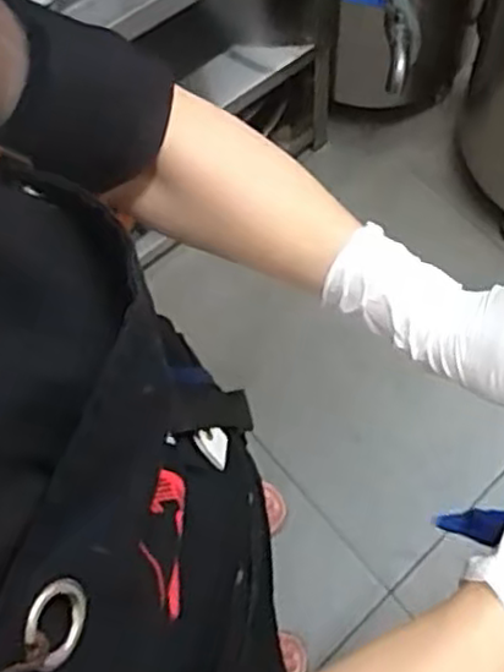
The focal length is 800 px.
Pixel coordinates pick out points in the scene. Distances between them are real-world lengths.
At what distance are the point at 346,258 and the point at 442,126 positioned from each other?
1.270 meters

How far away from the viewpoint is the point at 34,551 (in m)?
0.265

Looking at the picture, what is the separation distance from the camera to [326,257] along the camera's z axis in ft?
1.377

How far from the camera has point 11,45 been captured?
32.5 cm

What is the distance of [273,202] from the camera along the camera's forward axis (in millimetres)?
423

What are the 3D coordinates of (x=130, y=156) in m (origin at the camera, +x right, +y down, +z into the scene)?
(-0.058, -0.088, 0.380)

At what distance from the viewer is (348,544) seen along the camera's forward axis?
1.296 meters

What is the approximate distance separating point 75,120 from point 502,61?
132.8cm

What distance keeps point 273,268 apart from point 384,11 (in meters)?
0.947

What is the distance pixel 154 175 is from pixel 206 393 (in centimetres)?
17.2

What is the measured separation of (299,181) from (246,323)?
104.5 centimetres

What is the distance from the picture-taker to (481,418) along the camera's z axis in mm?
1256

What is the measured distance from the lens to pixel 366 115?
1.657 m

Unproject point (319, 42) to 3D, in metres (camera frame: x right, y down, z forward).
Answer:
(0.119, -0.523, 1.341)

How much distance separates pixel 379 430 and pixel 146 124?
3.320 ft

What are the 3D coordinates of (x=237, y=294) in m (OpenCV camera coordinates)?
(-0.024, -0.086, 1.495)

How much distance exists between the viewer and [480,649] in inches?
14.77

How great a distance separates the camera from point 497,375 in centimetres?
40.0
